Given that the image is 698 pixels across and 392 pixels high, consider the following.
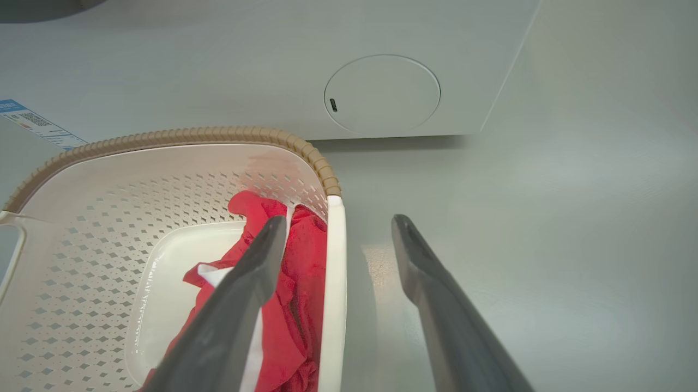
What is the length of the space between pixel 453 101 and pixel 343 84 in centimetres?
10.7

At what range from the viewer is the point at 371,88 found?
0.24 m

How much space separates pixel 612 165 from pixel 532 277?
17.3 centimetres

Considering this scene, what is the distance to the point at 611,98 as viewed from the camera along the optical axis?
336mm

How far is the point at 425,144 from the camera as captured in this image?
355 millimetres

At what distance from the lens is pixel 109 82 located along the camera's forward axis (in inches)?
9.45

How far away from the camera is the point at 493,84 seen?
0.24 m

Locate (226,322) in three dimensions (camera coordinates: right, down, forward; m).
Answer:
(-0.030, 0.026, 0.065)

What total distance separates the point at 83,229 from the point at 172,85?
0.17m

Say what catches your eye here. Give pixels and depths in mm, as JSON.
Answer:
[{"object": "round cap", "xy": [381, 93], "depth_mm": 249}]

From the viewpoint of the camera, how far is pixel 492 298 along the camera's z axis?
0.888 ft

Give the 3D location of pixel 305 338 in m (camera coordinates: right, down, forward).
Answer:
(-0.027, 0.076, 0.169)

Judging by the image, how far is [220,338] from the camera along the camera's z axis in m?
0.06

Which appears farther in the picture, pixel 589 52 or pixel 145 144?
pixel 589 52

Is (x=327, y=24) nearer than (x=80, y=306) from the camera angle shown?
Yes

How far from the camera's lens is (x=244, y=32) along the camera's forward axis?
7.81 inches

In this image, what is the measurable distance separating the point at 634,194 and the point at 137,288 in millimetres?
574

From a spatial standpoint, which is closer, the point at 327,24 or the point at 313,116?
the point at 327,24
